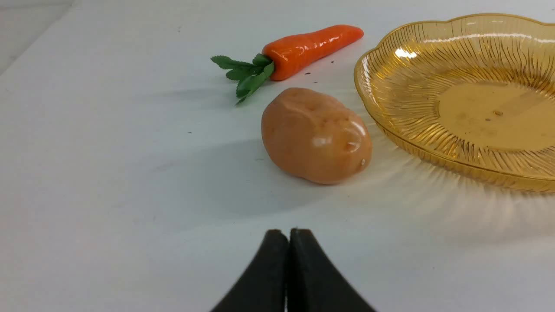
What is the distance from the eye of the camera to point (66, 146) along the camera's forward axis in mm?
353

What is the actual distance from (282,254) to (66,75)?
446 mm

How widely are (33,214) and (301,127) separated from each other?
21.1 centimetres

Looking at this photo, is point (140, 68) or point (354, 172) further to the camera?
point (140, 68)

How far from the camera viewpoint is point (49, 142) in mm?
359

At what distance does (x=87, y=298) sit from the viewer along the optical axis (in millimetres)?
240

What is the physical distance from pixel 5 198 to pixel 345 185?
266 mm

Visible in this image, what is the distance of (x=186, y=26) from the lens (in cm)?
53.5

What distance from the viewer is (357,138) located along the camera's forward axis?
267 millimetres

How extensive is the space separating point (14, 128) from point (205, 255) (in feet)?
0.845

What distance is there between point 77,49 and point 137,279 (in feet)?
1.230

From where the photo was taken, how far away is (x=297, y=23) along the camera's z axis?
1.718 feet

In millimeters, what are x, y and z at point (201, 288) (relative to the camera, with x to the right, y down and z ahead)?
(-47, 78, 240)

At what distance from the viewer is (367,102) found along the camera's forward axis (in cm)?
31.4

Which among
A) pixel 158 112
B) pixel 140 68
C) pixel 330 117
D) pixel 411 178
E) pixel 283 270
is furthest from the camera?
pixel 140 68

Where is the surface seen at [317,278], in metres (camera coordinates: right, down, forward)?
(0.008, 0.026, 0.086)

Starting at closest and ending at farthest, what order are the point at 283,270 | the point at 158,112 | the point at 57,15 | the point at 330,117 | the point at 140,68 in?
the point at 283,270 → the point at 330,117 → the point at 158,112 → the point at 140,68 → the point at 57,15

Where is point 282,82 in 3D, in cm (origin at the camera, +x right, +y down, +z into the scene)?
(0.4, -8.3, 41.3)

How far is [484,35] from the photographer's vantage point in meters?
0.393

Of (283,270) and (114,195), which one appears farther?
(114,195)

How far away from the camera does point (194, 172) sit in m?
0.318

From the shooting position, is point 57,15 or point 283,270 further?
point 57,15
